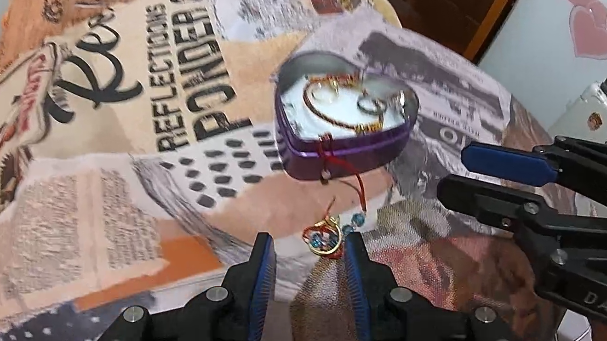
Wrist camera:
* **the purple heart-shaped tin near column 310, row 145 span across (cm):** 9.0
